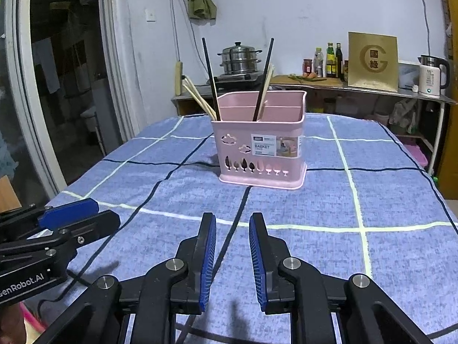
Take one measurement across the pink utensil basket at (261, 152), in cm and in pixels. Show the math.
Physical span ≈ 13.8 cm
Edge pixels: (215, 140), (301, 140)
Span in the image = 301 - 215 = 86 px
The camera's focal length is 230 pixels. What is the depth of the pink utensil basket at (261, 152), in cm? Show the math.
Distance from the camera = focal length × physical span / span in the image = 230 × 13.8 / 86 = 36.9 cm
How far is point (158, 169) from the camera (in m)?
0.460
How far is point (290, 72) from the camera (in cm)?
158.3
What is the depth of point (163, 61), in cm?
134.9
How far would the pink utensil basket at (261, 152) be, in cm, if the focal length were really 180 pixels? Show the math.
Distance from the camera = focal length × physical span / span in the image = 180 × 13.8 / 86 = 28.9 cm
